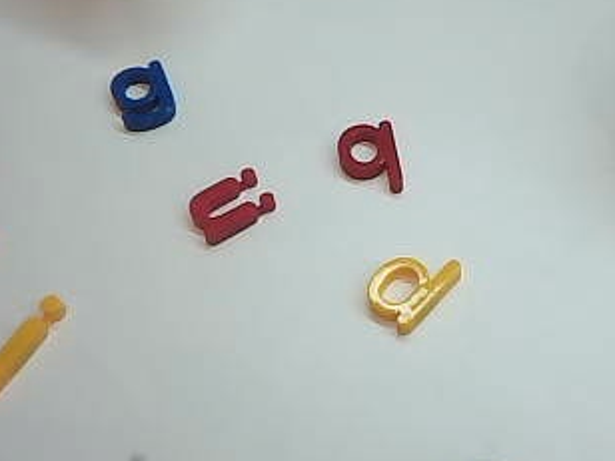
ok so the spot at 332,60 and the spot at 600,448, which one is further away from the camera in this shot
The spot at 332,60
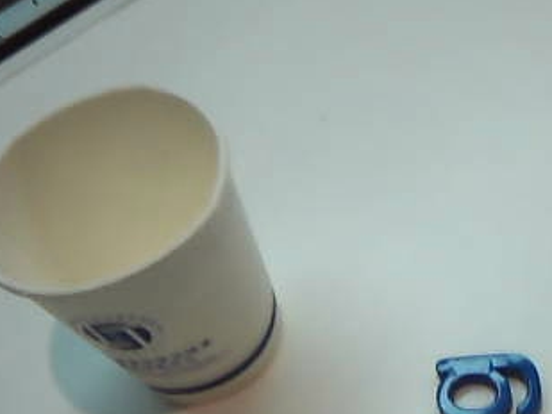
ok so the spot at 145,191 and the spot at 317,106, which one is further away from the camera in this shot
The spot at 317,106
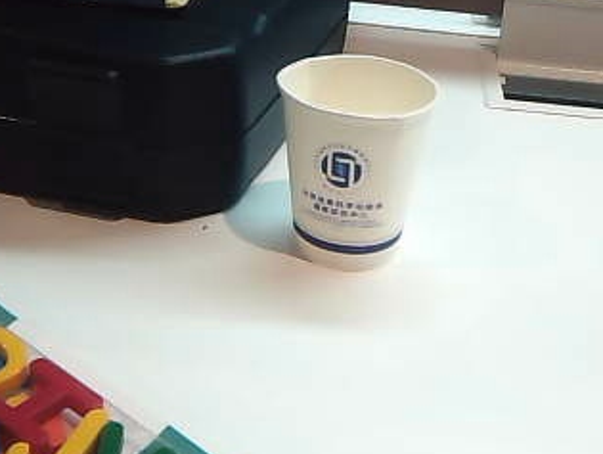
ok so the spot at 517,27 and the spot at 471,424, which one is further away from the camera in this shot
The spot at 517,27
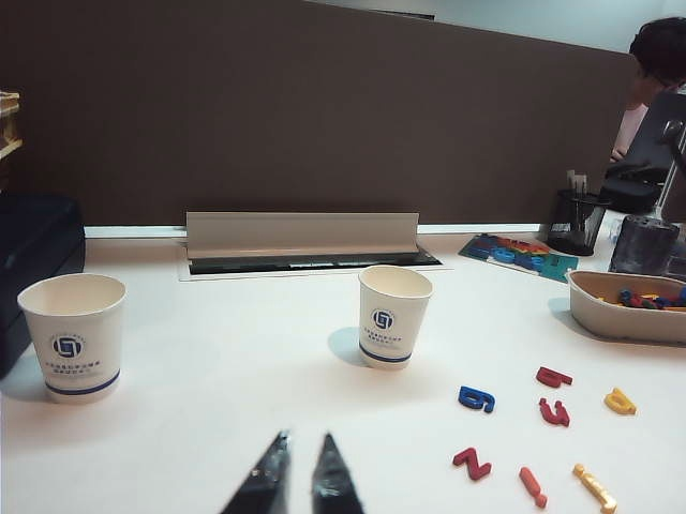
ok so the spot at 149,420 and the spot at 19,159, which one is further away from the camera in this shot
The spot at 19,159
